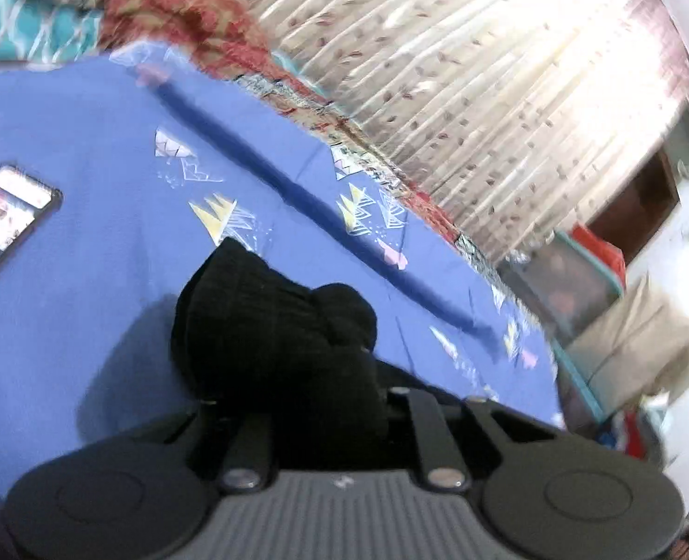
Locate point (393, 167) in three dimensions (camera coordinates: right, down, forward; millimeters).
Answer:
(157, -364, 1078)

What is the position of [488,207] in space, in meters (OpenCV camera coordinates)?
(0.680, -0.346, 1.517)

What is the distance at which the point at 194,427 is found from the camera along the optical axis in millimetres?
71

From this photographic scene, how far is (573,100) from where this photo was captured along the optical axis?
120.1cm

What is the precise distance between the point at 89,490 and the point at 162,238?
0.27 metres

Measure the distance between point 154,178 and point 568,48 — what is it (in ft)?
5.70

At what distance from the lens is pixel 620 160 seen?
1.33 metres

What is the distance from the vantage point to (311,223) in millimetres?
605

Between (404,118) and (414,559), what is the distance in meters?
1.47

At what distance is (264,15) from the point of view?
1045mm

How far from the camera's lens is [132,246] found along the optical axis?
0.791ft

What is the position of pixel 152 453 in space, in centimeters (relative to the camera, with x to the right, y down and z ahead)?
(-4.1, 3.6, 5.9)

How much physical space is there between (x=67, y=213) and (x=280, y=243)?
28.7 centimetres

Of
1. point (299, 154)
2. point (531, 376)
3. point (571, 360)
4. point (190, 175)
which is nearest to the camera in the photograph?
point (190, 175)

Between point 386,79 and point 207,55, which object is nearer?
point 207,55

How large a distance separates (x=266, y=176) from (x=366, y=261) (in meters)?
0.24

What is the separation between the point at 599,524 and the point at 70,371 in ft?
0.70

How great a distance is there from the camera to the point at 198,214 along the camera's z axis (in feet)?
1.14

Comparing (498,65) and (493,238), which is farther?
(493,238)

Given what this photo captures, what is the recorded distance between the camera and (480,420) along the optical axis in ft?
0.26

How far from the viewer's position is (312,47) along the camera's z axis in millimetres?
1125

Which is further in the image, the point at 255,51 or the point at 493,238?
the point at 493,238

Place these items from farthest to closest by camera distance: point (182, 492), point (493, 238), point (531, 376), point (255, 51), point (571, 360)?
1. point (493, 238)
2. point (571, 360)
3. point (531, 376)
4. point (255, 51)
5. point (182, 492)
